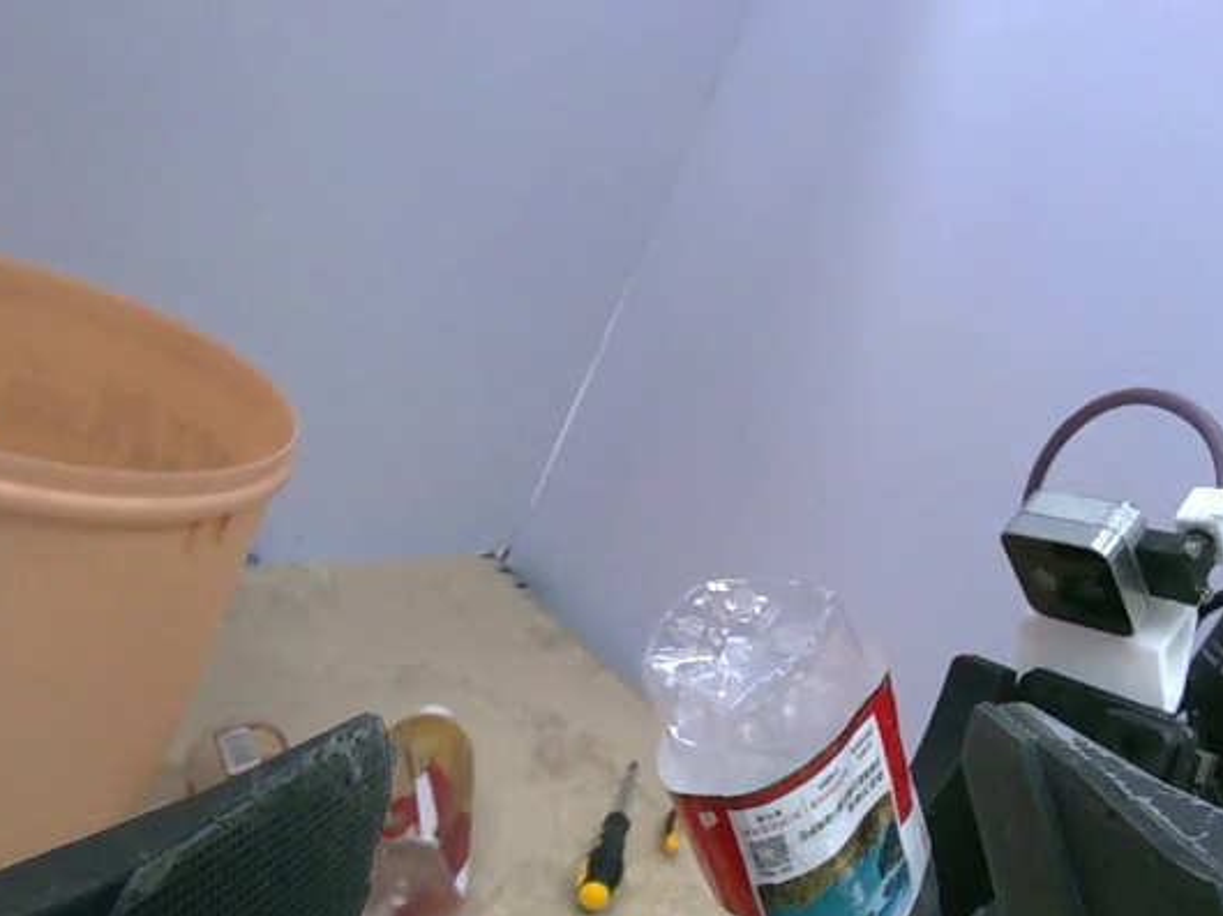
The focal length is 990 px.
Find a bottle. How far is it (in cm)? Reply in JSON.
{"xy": [785, 767], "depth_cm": 21.5}
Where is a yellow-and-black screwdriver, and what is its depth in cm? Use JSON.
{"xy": [601, 875], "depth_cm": 66.4}
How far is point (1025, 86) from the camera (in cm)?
80.9
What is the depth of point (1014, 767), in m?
0.13
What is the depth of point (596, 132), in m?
0.90
